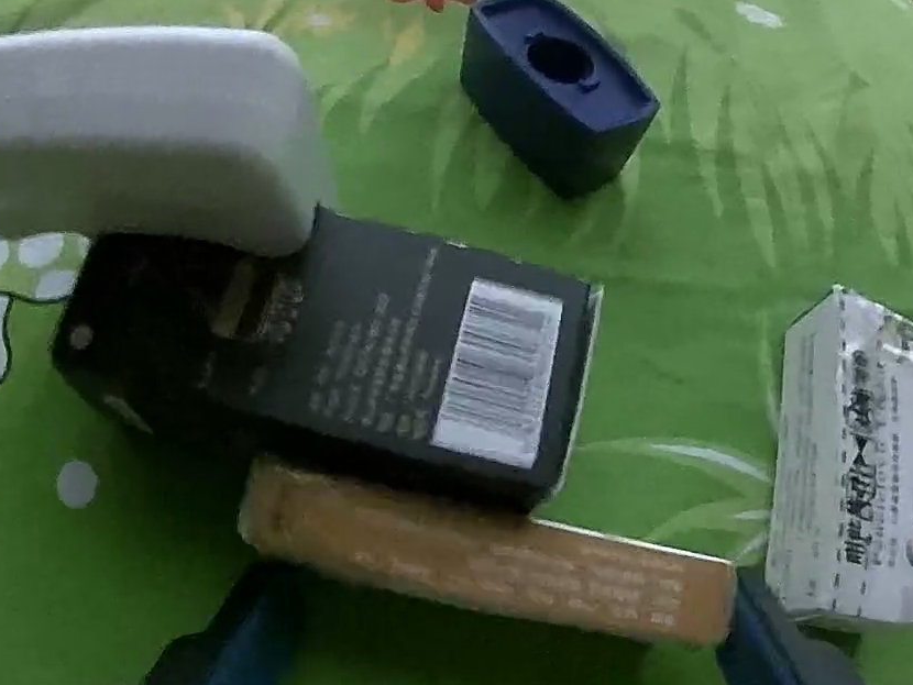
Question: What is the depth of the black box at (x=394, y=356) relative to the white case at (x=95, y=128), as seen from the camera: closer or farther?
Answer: farther

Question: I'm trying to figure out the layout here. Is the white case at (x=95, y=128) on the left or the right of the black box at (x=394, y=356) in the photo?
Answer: left

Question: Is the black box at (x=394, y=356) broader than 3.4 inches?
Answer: no

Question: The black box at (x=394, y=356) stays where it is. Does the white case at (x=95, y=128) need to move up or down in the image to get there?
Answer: down

